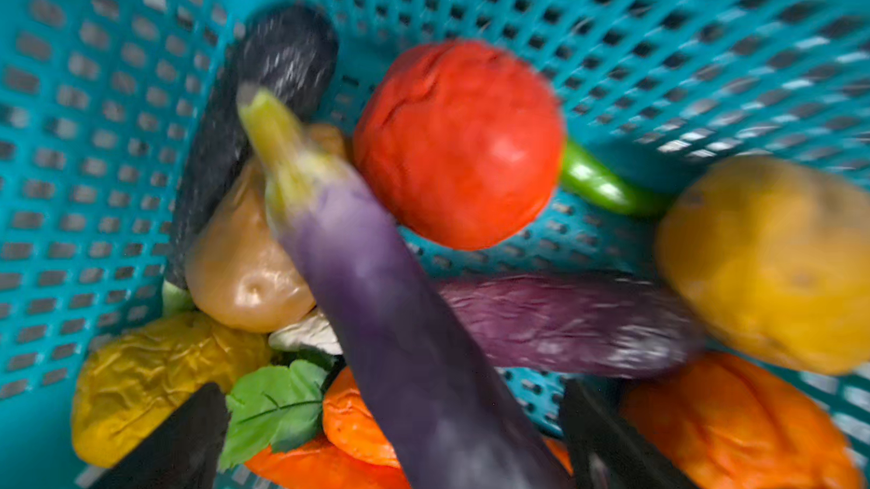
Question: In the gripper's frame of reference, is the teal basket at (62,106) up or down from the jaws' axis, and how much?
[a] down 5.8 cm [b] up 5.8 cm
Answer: [b] up 5.8 cm

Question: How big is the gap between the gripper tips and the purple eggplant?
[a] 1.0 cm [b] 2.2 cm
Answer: [b] 2.2 cm

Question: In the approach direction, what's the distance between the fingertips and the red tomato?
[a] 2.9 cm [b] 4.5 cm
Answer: [b] 4.5 cm

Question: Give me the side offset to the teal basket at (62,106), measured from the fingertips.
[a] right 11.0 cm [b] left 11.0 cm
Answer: [b] left 11.0 cm

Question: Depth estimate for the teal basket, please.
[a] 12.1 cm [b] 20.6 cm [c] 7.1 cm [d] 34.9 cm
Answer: [a] 12.1 cm

